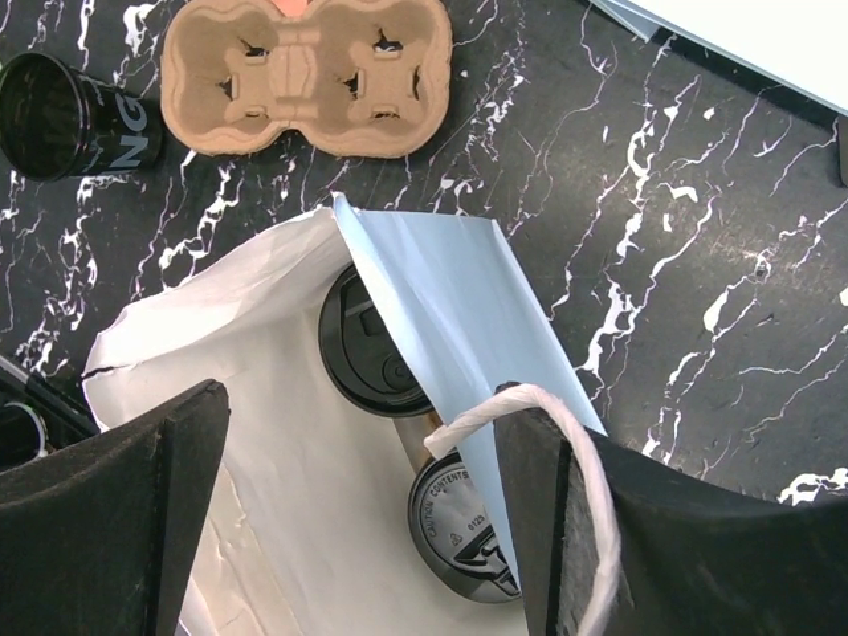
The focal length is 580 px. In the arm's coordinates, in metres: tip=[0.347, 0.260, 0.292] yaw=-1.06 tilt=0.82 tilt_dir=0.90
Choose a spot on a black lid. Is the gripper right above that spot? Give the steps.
Black lid: at (363, 363)
Going straight down, the gripper lands at: (517, 299)
Error right in the image ≈ -0.056 m
Error up in the image ≈ -0.022 m
Image right, in the arm's axes = (cos(yaw), sin(yaw)) = (cos(-1.06), sin(-1.06)) = (0.489, -0.872)
Image up, in the arm's axes = (-sin(yaw), cos(yaw)) = (0.872, 0.489)
Move = error right * image right + error up * image up = -0.056 * (0.489, -0.872) + (-0.022) * (0.872, 0.489) = (-0.047, 0.038) m
New position = tip + move = (0.347, 0.260) + (-0.047, 0.038) = (0.300, 0.298) m
Length of the move = sqrt((-0.047)^2 + 0.038^2) = 0.060 m
Lined up (within 0.02 m)? 0.060 >= 0.02, so no
